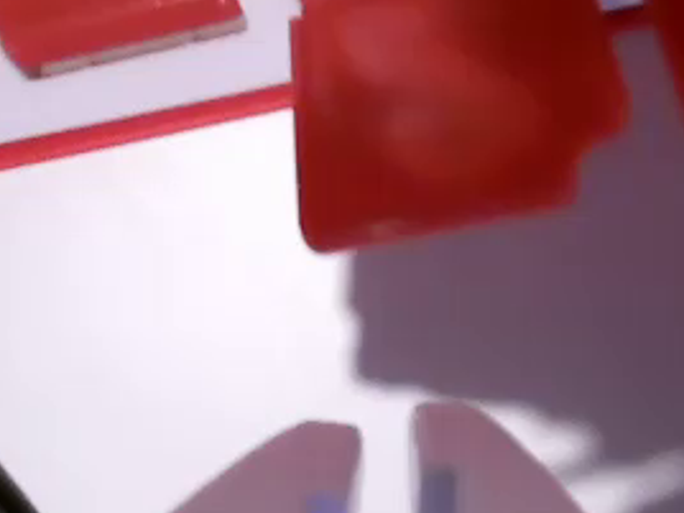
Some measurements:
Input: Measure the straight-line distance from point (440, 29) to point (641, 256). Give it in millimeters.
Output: I get 46 mm.
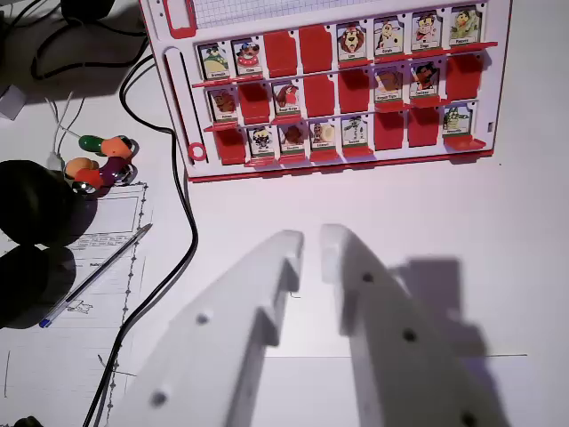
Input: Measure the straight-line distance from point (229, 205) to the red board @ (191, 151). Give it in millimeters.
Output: I get 68 mm.
